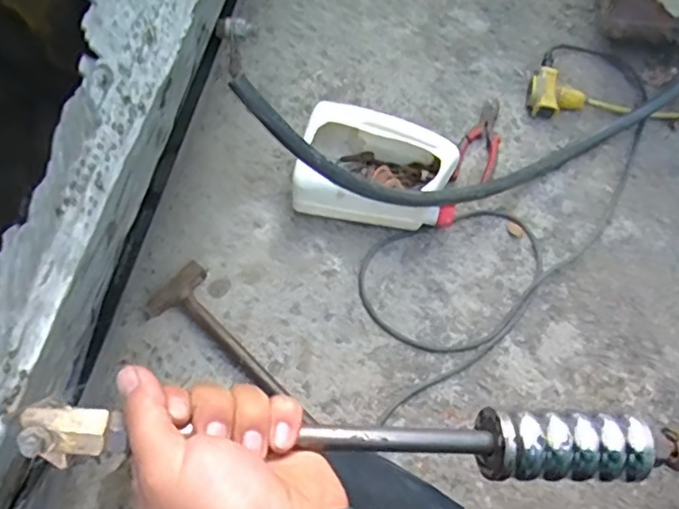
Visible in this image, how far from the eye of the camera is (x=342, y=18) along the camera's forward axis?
111.2cm

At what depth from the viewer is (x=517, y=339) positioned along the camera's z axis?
82.4 centimetres

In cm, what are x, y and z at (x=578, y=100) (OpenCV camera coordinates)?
(39.2, -25.2, 99.1)

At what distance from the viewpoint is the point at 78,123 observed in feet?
1.26

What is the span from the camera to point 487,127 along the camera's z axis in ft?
3.19

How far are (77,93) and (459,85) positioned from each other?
76.2 centimetres

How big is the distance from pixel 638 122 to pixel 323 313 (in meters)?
0.60

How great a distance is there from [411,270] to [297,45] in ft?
1.56

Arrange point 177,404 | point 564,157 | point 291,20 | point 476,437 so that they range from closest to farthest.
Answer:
1. point 177,404
2. point 476,437
3. point 564,157
4. point 291,20

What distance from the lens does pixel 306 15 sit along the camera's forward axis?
1113 millimetres

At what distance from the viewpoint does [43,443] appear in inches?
11.91

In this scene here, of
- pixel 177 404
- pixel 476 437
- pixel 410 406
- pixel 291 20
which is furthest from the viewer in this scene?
pixel 291 20

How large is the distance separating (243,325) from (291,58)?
19.48 inches

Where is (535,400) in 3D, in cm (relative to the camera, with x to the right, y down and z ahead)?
(25.0, 18.5, 78.6)

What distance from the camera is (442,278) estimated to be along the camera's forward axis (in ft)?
2.85

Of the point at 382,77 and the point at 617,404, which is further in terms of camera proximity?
the point at 382,77

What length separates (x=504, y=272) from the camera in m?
0.87

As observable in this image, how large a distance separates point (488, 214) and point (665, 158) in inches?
12.40

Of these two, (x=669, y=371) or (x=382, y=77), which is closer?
(x=669, y=371)

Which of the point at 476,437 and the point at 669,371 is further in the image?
the point at 669,371

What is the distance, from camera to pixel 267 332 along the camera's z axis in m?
0.83

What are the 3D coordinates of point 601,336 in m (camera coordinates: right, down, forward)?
(0.354, 0.110, 0.828)

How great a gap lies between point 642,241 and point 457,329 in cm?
31.9
